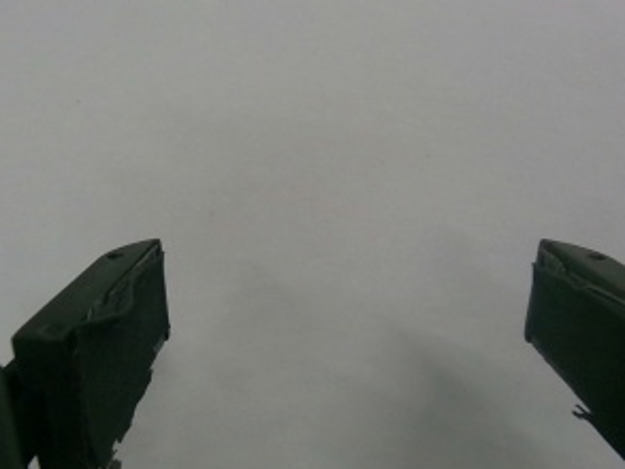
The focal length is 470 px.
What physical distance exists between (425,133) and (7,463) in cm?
14.8

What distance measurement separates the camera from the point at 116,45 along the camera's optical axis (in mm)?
166

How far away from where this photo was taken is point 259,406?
11.2 cm

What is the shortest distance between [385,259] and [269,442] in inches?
2.33

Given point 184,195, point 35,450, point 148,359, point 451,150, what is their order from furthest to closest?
point 451,150, point 184,195, point 148,359, point 35,450

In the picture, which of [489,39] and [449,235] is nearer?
[449,235]

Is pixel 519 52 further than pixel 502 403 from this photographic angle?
Yes

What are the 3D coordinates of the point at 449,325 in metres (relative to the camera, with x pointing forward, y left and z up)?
(0.129, -0.038, -0.025)

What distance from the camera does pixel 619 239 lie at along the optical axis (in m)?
0.151

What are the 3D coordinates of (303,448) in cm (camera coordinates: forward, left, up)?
(10.9, 0.2, -5.1)

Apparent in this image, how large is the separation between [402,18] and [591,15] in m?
0.092

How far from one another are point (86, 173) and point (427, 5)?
0.507ft

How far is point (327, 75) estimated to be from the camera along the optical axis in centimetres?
17.1

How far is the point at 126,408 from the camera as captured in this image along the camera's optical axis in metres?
0.073

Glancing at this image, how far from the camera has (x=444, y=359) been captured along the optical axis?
12.4cm

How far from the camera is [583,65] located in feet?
0.632

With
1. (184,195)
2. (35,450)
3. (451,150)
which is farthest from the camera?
(451,150)

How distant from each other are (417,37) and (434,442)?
0.495ft

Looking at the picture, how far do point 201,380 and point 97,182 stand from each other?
0.223 feet

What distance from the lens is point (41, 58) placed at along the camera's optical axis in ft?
0.520

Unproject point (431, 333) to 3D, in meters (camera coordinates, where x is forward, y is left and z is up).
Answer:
(0.127, -0.033, -0.027)

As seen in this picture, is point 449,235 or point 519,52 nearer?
point 449,235

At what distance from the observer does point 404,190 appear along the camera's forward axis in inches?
5.88
